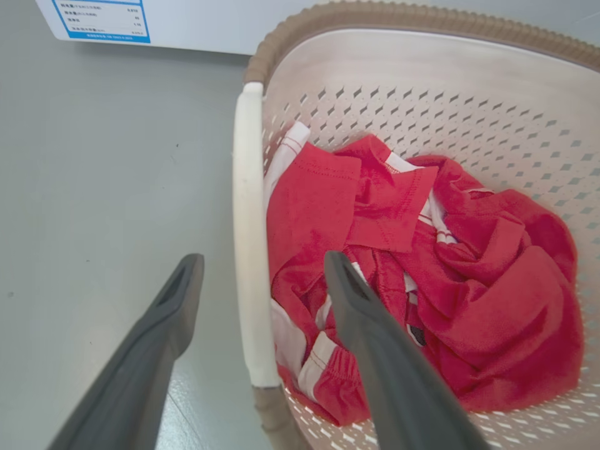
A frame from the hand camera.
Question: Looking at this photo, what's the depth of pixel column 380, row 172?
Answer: 9.8 in

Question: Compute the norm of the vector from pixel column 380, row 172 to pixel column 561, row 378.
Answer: 7.3 in

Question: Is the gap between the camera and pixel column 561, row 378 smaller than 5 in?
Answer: no

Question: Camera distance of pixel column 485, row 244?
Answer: 9.7 in

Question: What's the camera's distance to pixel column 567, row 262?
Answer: 9.9 in

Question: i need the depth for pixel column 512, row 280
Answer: 8.8 in

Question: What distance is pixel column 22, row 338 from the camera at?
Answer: 7.3 in

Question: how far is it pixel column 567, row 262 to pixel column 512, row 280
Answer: 2.6 in

